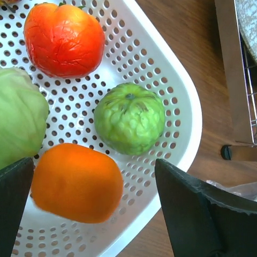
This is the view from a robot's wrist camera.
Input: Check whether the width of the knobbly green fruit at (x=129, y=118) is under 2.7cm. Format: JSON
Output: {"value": false}
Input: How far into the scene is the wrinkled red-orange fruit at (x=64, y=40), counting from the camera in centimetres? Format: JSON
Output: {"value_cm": 17.3}
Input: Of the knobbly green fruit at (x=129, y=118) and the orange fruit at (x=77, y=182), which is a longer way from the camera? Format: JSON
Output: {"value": "knobbly green fruit"}
